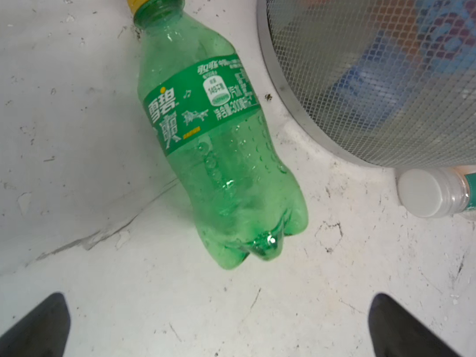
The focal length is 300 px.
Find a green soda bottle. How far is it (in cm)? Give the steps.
Pixel: (198, 97)
Opposite edges: (157, 136), (255, 94)
Size in pixels = √((255 - 157)² + (136 - 94)²) = 107 px
Physical size ≈ 5.5 cm
Distance = focal length · physical size / size in pixels = 300 · 5.5 / 107 = 15.4 cm
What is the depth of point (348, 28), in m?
0.160
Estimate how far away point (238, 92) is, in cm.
15.2
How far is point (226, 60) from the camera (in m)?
0.154
